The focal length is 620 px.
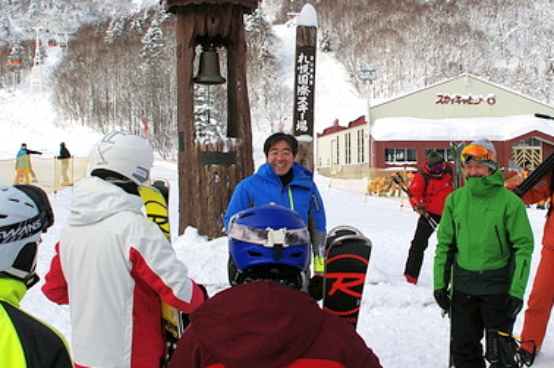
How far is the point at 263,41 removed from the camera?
71.0 meters

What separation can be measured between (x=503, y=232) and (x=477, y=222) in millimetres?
193

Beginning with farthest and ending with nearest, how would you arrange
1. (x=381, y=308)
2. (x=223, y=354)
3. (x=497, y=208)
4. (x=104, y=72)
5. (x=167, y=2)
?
(x=104, y=72) > (x=167, y=2) > (x=381, y=308) > (x=497, y=208) > (x=223, y=354)

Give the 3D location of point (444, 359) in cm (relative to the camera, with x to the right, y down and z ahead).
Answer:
(140, 146, 516)

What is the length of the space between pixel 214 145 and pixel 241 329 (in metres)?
6.06

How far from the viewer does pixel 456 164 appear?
34.4ft

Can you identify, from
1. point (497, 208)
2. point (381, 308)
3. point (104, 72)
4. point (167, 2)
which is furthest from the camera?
point (104, 72)

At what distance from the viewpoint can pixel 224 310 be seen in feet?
6.10

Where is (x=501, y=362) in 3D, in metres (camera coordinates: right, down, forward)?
(1.39, 1.11, 3.81)

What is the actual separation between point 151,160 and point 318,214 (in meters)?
1.83

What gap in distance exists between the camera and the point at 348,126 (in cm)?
4453

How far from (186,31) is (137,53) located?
62761 mm

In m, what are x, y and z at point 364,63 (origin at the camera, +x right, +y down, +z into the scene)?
(10.55, -14.55, 73.92)

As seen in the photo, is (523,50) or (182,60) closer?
(182,60)

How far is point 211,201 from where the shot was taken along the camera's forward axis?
308 inches

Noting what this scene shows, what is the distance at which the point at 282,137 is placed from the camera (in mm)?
4683

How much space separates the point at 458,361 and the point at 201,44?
17.3 feet

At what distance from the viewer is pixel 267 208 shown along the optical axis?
217cm

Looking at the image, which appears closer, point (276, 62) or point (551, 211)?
point (551, 211)

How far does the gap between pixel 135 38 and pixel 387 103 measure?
4023 cm

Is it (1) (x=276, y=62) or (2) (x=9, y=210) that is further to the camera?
(1) (x=276, y=62)

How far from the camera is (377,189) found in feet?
82.3

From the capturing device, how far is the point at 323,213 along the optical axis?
493 cm
